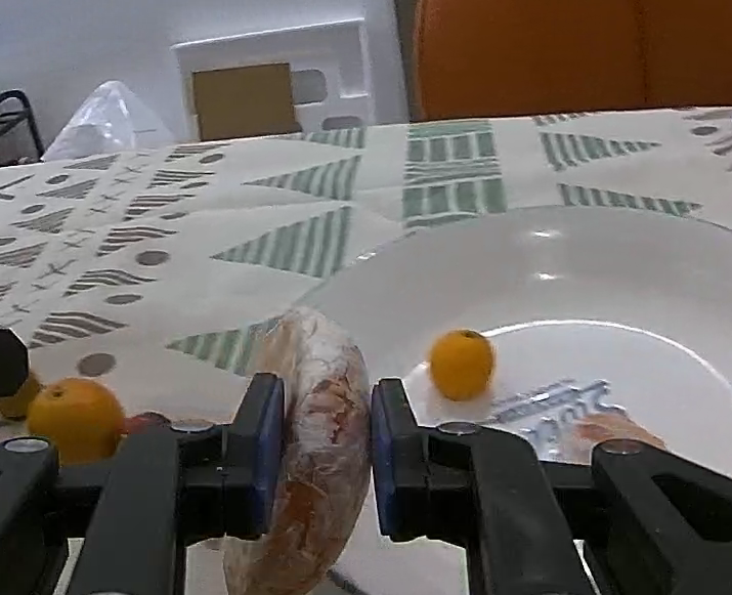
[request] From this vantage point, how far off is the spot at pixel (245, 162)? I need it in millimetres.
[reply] Its depth is about 513 mm.
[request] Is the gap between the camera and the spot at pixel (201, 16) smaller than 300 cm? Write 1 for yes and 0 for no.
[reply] 1
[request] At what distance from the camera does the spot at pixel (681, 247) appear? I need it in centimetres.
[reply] Roughly 29.2 cm from the viewpoint.
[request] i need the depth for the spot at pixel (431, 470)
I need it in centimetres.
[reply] Roughly 9.8 cm from the viewpoint.
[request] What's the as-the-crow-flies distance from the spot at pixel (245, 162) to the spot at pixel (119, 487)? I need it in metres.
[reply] approx 0.452 m
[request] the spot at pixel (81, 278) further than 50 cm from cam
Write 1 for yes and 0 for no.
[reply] 0
